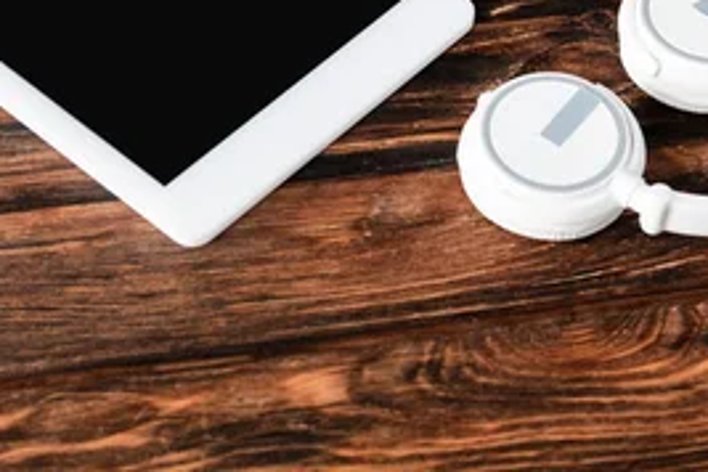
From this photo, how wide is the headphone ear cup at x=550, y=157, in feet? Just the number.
0.3
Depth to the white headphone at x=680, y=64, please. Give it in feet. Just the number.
4.4
